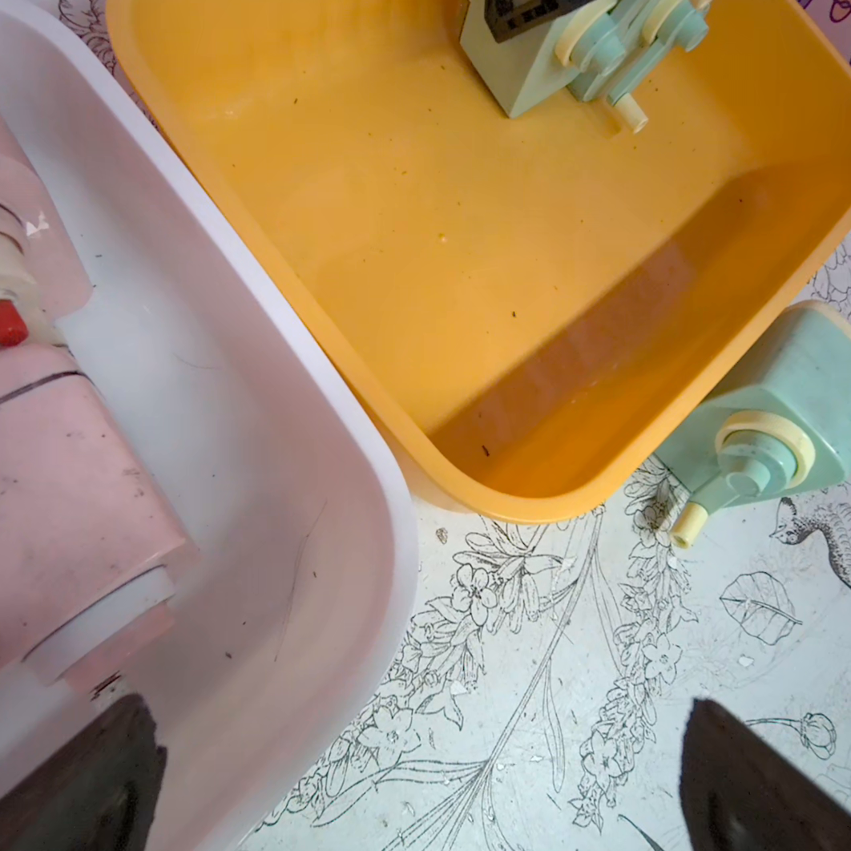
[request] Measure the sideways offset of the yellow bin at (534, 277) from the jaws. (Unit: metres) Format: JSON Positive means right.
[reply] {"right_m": 0.06}
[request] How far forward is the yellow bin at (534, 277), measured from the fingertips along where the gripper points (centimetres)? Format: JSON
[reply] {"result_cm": 22}
